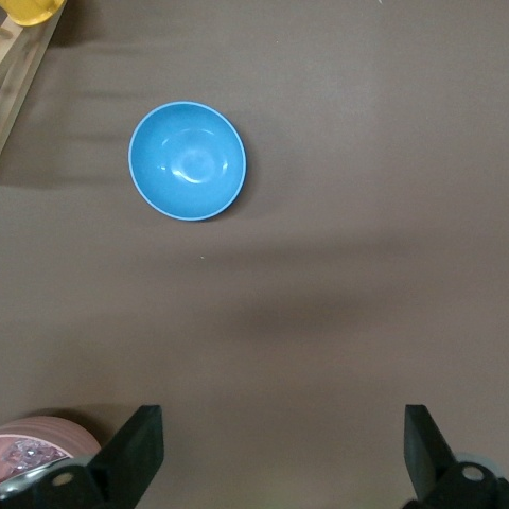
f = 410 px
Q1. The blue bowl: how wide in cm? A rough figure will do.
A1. 13 centimetres.

